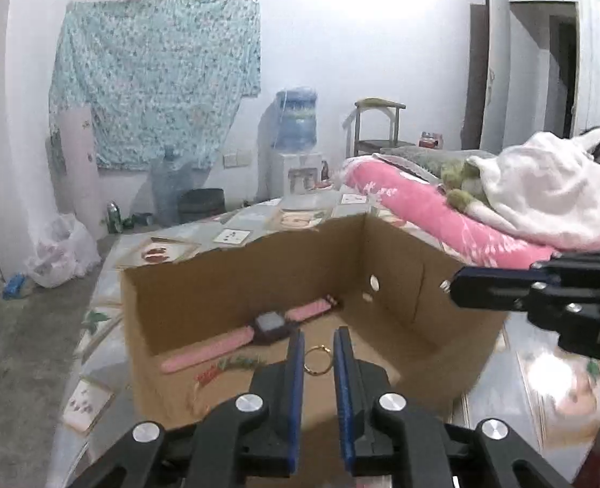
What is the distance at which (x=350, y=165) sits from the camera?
3.073 ft

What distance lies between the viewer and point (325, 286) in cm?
41.3

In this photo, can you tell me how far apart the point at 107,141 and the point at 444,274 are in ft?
6.411

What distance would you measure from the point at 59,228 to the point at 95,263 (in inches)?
11.33

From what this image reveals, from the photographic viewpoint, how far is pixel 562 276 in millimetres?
149

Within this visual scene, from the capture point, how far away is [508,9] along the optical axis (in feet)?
6.614

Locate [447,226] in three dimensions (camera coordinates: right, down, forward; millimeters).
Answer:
(277, -36, 582)

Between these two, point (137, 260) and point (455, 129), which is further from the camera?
point (455, 129)

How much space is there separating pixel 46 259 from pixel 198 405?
140.3 cm

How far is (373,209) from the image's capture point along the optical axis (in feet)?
2.211

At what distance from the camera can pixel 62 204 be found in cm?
157.8

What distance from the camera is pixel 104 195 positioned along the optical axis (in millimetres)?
1746

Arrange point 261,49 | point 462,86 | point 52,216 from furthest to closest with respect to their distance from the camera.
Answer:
point 462,86 → point 261,49 → point 52,216

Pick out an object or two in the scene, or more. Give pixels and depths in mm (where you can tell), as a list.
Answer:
- pink-strapped watch (259,331): 355 mm
- small gold ring (316,360)
- open cardboard box (421,275): 338 mm

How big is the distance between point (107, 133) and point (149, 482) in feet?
6.698

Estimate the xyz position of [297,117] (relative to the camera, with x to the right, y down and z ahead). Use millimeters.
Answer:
(-18, -728, 1813)

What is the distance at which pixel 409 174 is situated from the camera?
0.849 meters

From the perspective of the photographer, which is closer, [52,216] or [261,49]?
[52,216]
